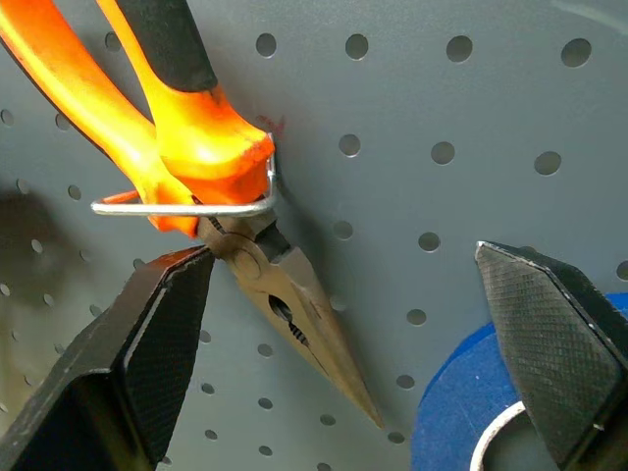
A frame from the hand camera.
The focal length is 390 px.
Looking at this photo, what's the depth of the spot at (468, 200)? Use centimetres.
10.2
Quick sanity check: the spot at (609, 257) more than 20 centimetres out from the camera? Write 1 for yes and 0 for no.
0
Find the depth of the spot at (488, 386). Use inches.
4.1
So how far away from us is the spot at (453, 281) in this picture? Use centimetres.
10.9
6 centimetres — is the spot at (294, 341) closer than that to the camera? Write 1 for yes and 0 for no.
0
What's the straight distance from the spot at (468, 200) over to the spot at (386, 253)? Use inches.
1.0
